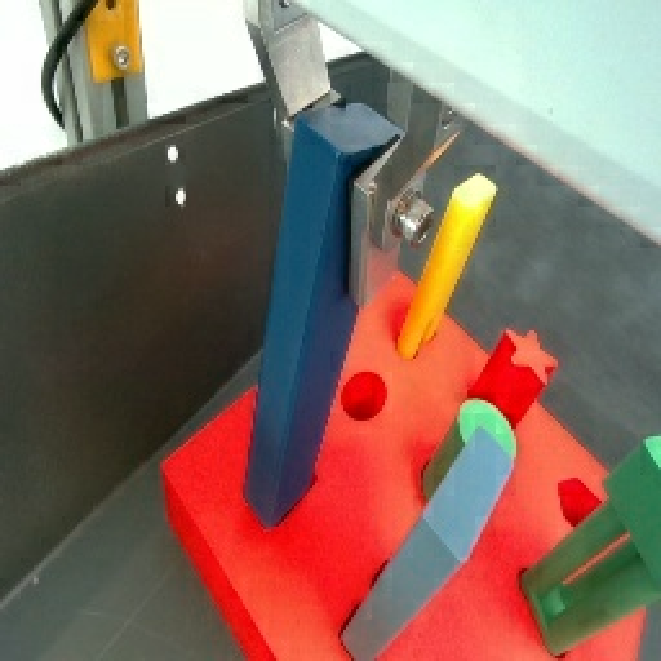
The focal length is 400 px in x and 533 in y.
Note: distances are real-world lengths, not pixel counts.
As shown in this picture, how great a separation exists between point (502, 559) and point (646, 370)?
205 millimetres

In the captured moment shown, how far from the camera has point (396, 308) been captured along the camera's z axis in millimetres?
328

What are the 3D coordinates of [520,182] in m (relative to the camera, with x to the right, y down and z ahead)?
(0.182, -0.103, 0.369)

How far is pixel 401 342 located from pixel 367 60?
0.190m

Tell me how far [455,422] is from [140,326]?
18.4cm

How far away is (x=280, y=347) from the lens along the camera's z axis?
157 millimetres

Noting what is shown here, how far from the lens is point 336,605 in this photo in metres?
0.198

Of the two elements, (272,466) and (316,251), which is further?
(272,466)

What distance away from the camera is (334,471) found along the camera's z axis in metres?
0.237

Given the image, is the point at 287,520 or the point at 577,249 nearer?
the point at 287,520

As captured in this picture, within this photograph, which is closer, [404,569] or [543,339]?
[404,569]

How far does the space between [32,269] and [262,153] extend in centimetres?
15.3

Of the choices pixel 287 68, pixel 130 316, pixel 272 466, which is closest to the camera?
pixel 287 68

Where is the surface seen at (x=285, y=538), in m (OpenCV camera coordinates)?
(-0.020, 0.082, 0.210)

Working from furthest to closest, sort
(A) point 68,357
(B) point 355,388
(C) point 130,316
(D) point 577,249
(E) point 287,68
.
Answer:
(D) point 577,249 > (B) point 355,388 > (C) point 130,316 > (A) point 68,357 > (E) point 287,68

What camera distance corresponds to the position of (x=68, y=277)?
19.6cm

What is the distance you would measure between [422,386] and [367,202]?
0.628ft

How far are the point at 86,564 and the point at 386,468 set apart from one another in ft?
0.581

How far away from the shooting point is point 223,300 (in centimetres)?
28.9

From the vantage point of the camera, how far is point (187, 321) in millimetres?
266

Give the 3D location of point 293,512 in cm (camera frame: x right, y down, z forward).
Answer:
(-1.6, 7.4, 21.8)

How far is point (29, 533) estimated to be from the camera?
21.2 centimetres

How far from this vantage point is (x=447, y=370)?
0.303 meters
